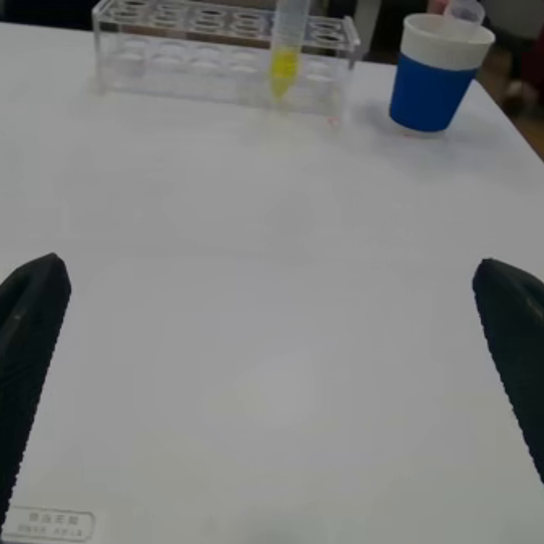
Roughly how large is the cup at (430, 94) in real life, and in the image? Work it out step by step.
True size ≈ 8.8 cm
Edges: (420, 132), (447, 35)
Size in the image = √((447 - 420)² + (132 - 35)²) = 101 px
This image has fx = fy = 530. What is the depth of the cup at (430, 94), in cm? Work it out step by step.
Depth = focal length × true size / size in the image = 530 × 8.8 / 101 = 46.2 cm
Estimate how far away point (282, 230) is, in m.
0.371
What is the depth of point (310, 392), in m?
0.271
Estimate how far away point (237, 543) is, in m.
0.212
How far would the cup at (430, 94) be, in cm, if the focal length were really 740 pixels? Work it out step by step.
Depth = focal length × true size / size in the image = 740 × 8.8 / 101 = 64.5 cm
